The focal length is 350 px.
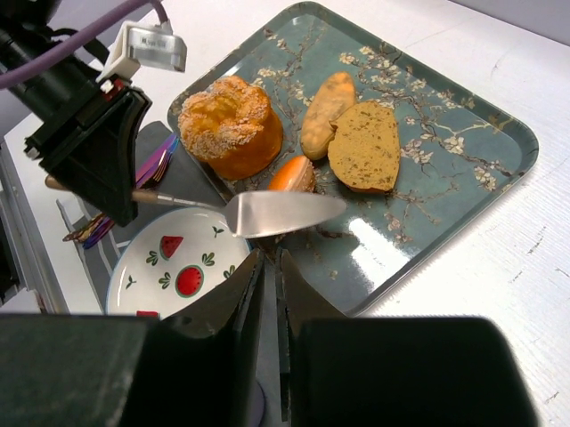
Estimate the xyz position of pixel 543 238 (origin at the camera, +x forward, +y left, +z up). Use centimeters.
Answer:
(33.4, -25.0, -1.9)

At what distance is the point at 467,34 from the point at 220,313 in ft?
1.733

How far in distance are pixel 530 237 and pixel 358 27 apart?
36.7cm

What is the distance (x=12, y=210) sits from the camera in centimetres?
61.3

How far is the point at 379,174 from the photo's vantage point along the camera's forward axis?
1.264 feet

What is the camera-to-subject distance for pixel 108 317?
1.40 inches

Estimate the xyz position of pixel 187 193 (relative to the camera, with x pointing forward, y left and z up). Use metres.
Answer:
(0.492, 0.138, 0.036)

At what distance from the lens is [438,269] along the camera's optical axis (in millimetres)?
353

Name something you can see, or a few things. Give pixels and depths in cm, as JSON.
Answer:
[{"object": "bread", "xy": [326, 114], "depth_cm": 41.8}, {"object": "big swirled bun", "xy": [230, 124], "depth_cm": 43.4}, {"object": "floral tray", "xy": [463, 124], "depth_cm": 40.3}, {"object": "flat brown slice", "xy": [365, 147], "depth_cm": 39.3}]

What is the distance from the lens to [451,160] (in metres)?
0.391

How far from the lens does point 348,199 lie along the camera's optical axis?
411 mm

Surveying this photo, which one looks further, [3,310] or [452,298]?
[3,310]

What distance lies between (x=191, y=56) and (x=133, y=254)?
0.379 m

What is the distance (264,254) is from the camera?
1.364 feet

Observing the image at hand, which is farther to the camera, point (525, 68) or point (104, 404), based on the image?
point (525, 68)

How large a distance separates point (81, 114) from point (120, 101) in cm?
3.3

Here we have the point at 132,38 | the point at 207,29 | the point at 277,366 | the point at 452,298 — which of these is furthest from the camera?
the point at 207,29

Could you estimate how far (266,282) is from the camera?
1.308 feet
